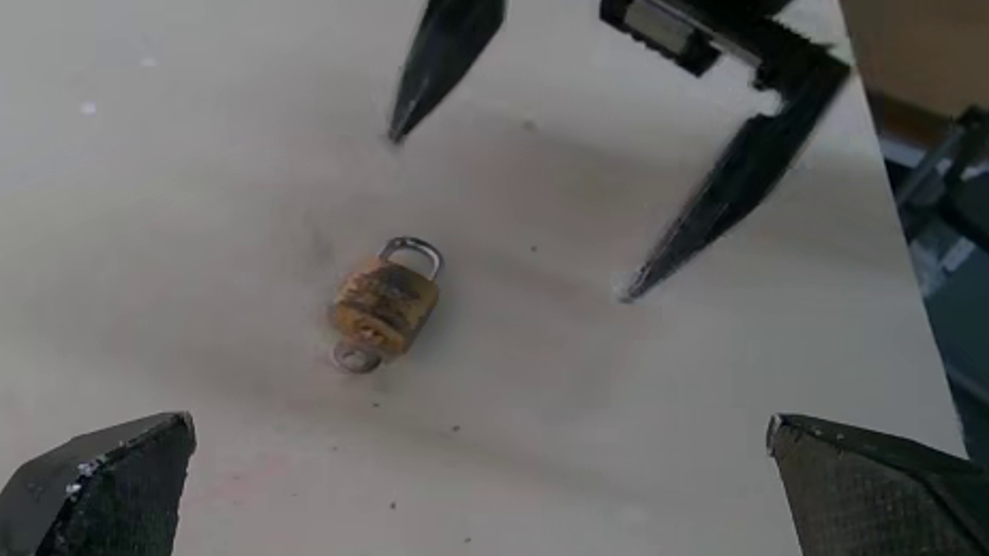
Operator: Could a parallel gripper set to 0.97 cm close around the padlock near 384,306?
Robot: No
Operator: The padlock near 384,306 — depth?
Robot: Roughly 8.7 in from the viewpoint.
